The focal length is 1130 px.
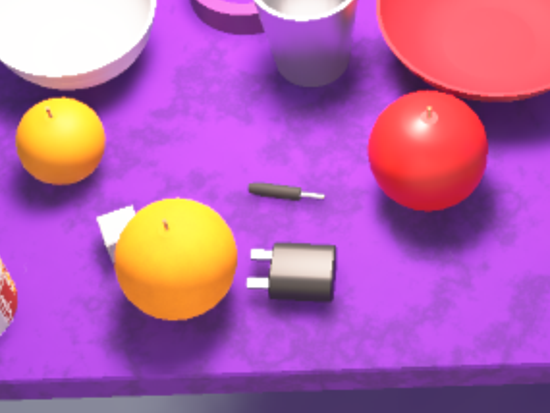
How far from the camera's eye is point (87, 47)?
2.990 feet

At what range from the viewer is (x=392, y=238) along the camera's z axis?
2.605 feet

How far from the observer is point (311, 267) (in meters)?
0.759

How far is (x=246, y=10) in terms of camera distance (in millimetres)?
892

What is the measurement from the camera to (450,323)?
2.474 feet

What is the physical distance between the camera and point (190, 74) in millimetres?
892

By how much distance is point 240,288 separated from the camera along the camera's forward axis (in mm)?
784

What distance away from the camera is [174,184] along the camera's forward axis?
0.836 meters
